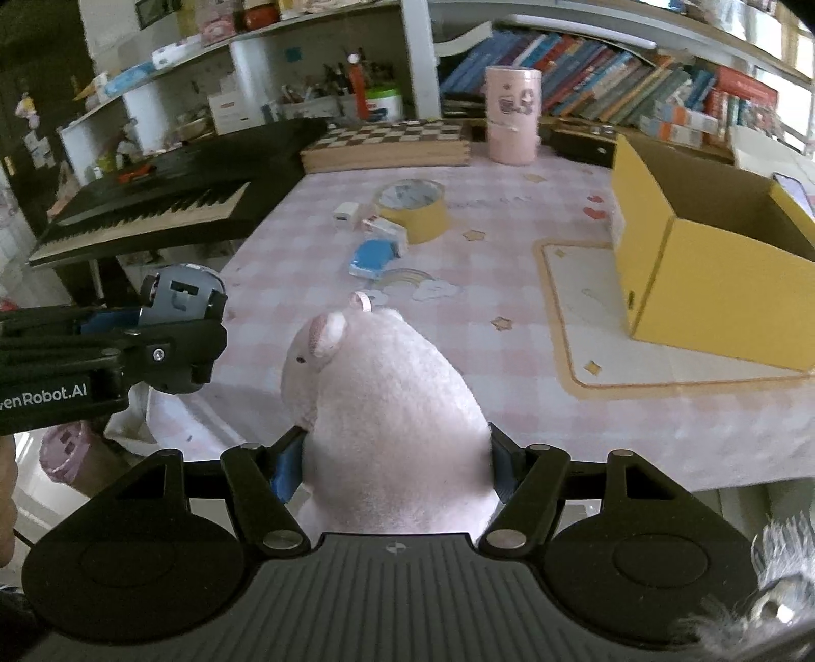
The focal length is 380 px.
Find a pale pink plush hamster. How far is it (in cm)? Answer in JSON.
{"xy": [386, 408], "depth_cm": 10.4}
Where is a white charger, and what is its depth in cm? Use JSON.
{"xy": [345, 213], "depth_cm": 43.5}
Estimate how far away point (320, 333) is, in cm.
11.8
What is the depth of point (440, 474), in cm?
9.8
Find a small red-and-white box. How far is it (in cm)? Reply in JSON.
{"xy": [385, 229], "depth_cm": 38.2}
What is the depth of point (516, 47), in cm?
55.8
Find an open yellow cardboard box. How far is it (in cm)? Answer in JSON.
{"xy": [713, 245], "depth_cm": 18.9}
